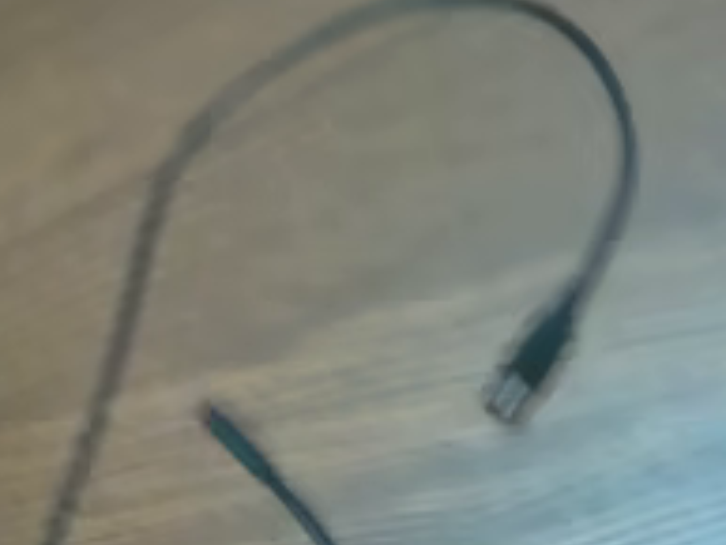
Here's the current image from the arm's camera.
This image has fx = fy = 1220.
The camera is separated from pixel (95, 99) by 20.4 in.
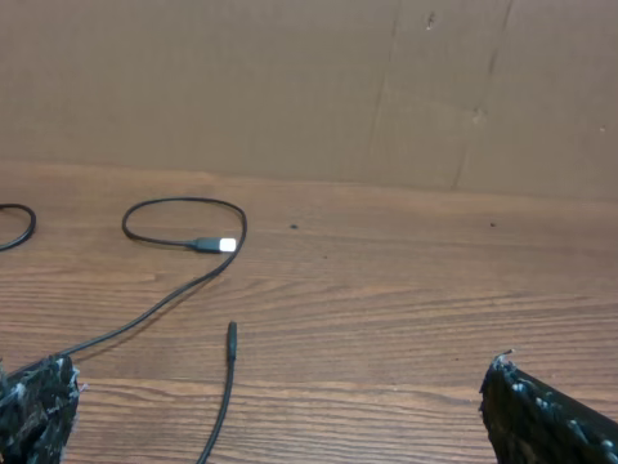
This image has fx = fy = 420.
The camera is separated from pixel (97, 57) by 20.6 in.
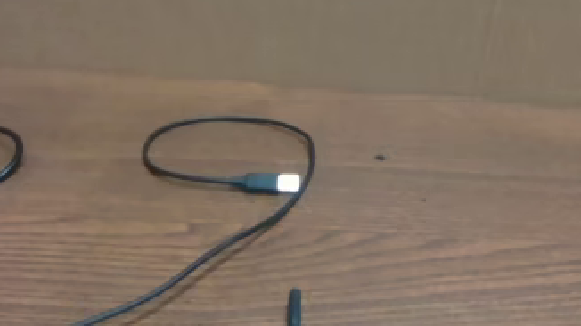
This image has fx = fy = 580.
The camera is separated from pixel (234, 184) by 17.6 in.
